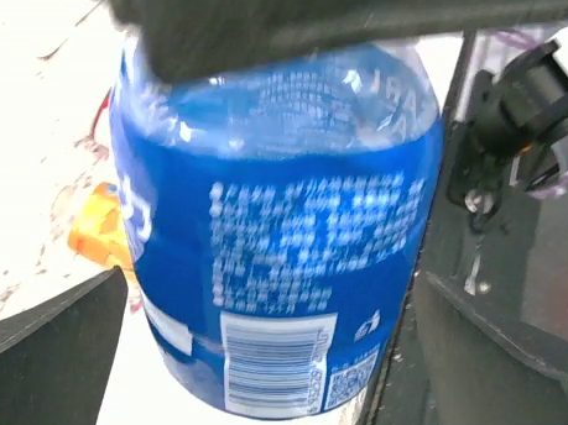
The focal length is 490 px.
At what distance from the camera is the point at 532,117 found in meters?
0.463

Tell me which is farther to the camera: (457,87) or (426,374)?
(457,87)

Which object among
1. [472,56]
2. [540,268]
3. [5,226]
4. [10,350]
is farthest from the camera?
[472,56]

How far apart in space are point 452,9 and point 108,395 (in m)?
0.400

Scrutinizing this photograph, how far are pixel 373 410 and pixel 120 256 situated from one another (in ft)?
0.850

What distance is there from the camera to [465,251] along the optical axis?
515 mm

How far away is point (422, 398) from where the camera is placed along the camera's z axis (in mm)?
447

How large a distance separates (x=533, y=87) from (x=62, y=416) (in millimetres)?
476

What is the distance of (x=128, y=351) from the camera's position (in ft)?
1.325

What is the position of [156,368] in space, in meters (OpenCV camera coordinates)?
(-0.107, 0.131, 0.404)

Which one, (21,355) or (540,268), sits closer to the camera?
(21,355)

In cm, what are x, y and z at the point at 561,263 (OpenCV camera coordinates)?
(31.3, 5.8, 53.8)

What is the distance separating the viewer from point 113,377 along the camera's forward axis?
15.52 inches

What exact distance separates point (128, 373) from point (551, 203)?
497 mm

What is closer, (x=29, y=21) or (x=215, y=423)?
(x=215, y=423)

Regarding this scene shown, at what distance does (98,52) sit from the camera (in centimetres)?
49.9

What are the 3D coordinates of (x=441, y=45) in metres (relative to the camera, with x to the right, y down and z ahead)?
(0.202, -0.215, 0.621)

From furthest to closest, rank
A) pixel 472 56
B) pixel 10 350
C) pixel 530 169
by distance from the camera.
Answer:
pixel 472 56 → pixel 530 169 → pixel 10 350

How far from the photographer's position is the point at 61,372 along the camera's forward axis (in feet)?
0.353

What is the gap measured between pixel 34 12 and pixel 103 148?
170 mm

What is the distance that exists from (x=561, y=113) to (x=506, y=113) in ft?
0.216

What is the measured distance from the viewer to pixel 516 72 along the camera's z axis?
462mm

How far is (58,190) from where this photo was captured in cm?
43.9
